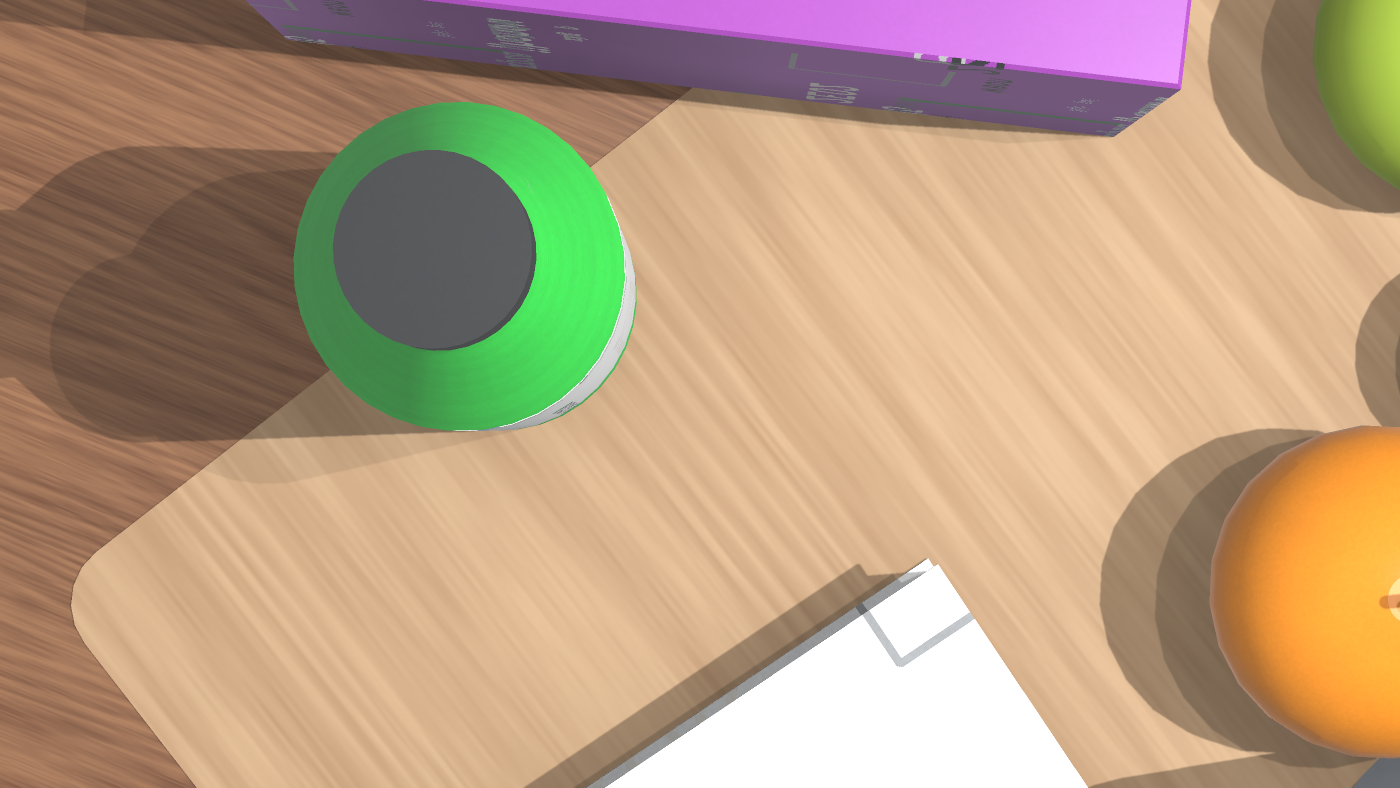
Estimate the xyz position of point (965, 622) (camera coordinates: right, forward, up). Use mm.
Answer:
(51, 601, -44)

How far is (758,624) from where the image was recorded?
2.061 ft

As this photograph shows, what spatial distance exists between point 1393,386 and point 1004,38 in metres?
0.139

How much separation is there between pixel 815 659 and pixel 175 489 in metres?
0.136

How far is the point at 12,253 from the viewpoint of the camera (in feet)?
2.066

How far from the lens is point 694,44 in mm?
558

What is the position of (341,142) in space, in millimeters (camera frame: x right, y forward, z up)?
(-73, 630, 51)

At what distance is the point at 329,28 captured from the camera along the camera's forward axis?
60.0 centimetres

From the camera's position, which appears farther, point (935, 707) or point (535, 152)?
point (935, 707)

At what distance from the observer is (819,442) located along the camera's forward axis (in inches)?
24.75

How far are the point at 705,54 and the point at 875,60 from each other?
37 millimetres

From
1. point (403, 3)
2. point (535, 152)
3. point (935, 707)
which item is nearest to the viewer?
point (535, 152)

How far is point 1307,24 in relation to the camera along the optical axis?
629 mm

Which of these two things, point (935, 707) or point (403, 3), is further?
point (935, 707)

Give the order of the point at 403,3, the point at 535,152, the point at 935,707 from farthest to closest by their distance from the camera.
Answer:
the point at 935,707
the point at 403,3
the point at 535,152

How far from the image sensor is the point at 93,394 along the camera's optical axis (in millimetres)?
629

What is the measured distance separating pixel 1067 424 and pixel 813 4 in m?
0.128

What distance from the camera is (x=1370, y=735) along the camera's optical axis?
581mm

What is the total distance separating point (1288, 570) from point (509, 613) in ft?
0.516

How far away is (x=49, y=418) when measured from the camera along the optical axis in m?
0.629

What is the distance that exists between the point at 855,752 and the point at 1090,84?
0.460 feet

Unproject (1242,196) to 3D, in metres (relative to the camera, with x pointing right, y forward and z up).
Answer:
(0.110, 0.629, 0.040)
